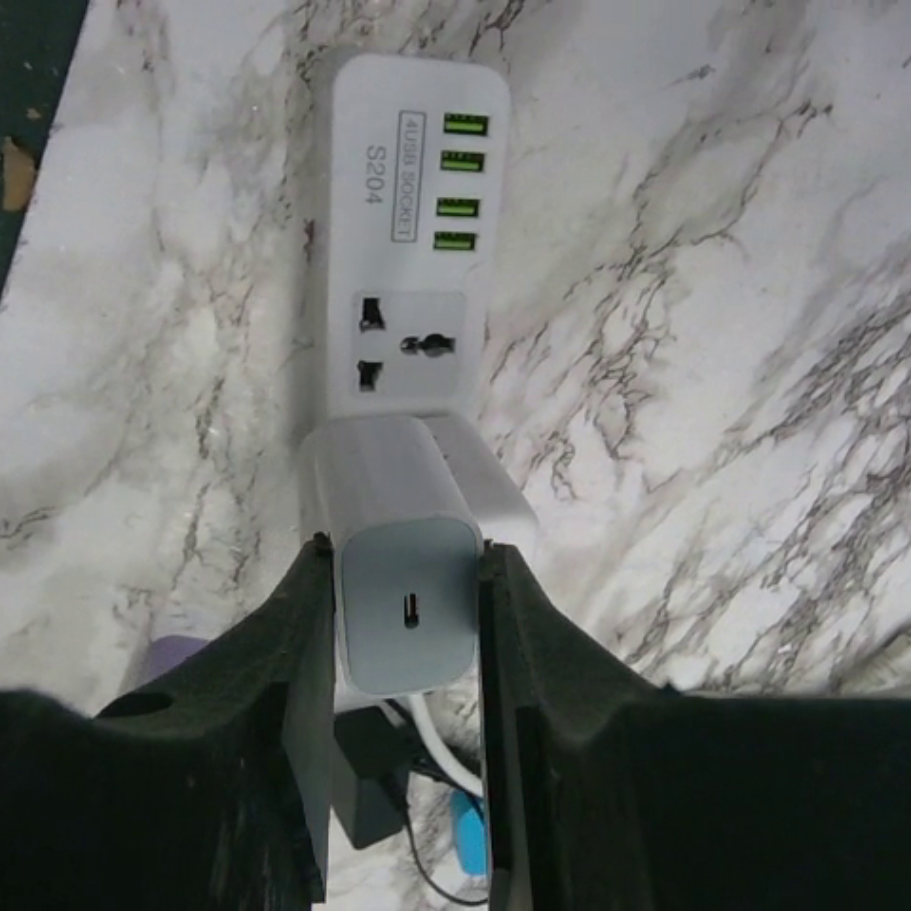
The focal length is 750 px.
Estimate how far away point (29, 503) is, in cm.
24.9
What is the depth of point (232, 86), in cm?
20.6
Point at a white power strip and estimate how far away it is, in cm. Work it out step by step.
Position in the image: (414, 131)
Endpoints: (316, 235), (494, 240)
Size in pixels = √((494 - 316)² + (240 - 235)²) = 178 px
Physical size ≈ 5.1 cm
Distance = focal length · physical size / size in pixels = 750 · 5.1 / 178 = 21.5 cm
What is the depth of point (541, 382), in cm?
28.1
